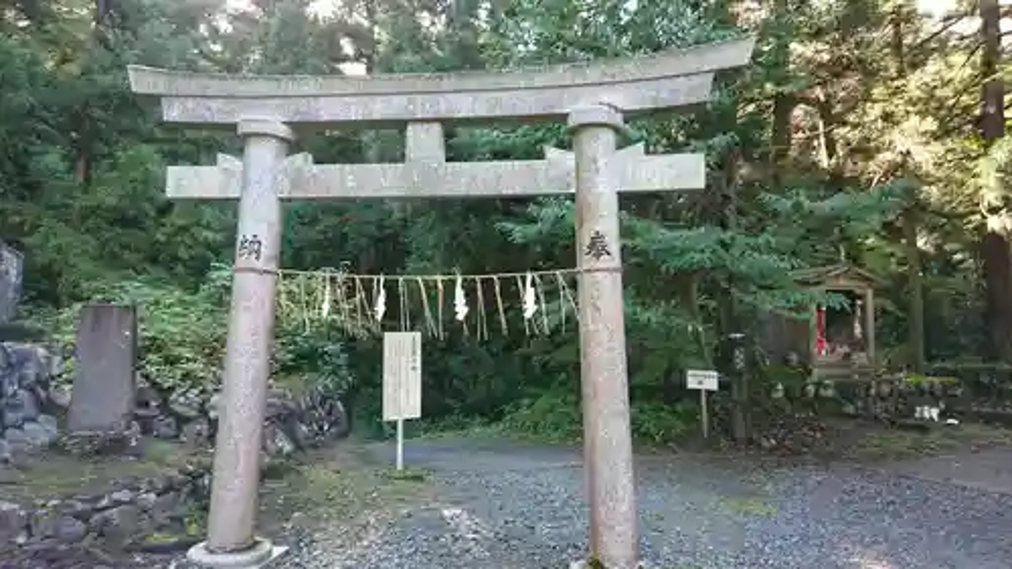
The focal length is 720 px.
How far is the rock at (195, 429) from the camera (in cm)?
760.5
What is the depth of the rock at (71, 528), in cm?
521.1
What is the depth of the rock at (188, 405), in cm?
763.9
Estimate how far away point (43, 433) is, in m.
6.398
